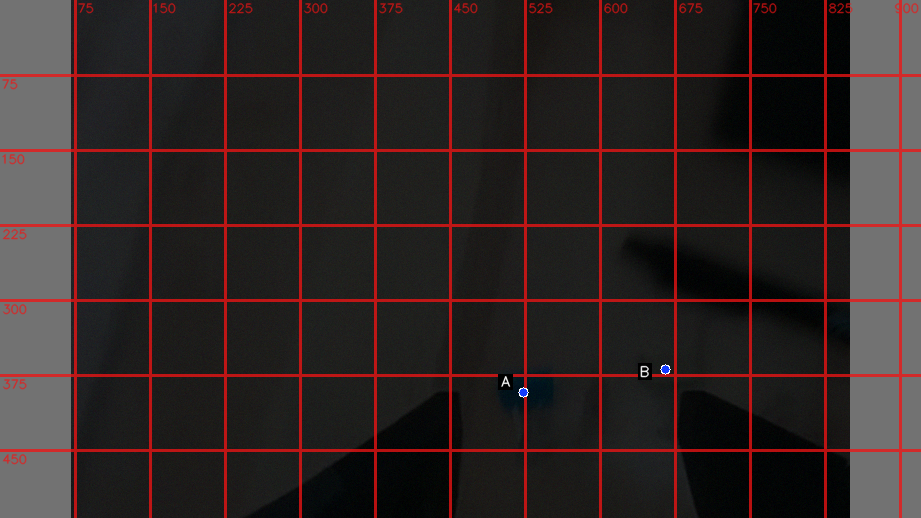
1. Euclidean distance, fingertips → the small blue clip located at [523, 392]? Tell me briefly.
About 58 mm.
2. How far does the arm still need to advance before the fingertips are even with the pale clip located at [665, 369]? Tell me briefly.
59 mm forward.
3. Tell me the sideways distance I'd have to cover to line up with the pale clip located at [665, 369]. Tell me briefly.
Looks like 33 mm to the right.
